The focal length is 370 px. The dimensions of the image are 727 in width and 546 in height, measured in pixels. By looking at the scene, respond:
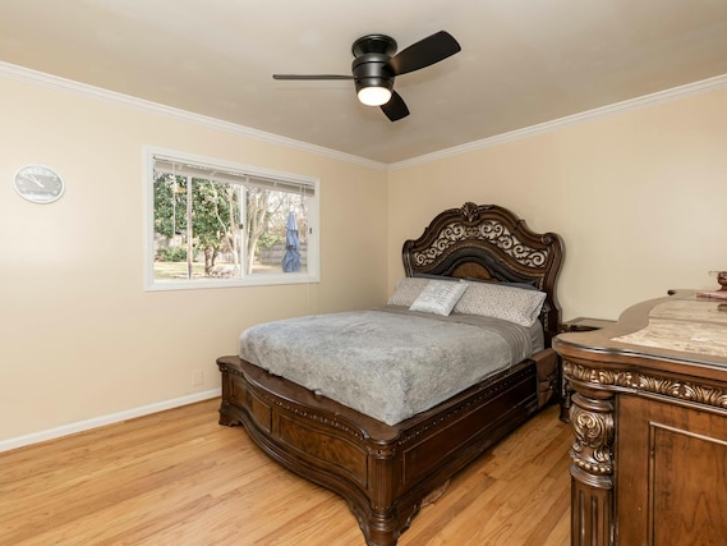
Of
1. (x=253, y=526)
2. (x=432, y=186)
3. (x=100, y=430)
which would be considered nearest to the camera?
(x=253, y=526)

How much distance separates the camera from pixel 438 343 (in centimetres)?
218

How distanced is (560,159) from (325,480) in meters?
3.31

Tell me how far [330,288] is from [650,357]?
11.7ft

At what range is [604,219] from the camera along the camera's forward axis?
10.4ft

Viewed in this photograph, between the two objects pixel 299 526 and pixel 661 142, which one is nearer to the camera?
pixel 299 526

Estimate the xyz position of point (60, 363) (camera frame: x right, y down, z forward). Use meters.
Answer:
(-2.18, 0.65, 2.62)

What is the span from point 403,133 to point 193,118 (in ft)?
6.34

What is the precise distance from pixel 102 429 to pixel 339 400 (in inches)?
81.0

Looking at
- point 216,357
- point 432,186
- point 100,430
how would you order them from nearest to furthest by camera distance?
point 100,430
point 216,357
point 432,186

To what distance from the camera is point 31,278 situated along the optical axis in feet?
8.24

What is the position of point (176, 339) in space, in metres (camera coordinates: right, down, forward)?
(-1.61, 0.57, 3.16)

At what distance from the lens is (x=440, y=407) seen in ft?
6.46

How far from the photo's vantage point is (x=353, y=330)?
2.51 m

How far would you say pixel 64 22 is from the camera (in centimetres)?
197

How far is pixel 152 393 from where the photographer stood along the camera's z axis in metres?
3.03

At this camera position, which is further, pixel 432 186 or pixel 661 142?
pixel 432 186

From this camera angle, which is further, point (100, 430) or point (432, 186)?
point (432, 186)

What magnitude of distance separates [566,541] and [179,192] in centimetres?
352

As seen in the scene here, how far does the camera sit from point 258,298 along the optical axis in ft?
12.1

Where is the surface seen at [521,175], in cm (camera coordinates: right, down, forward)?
(158, -97, 367)

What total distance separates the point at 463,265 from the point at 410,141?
1.43 m

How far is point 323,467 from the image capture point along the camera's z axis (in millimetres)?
1923
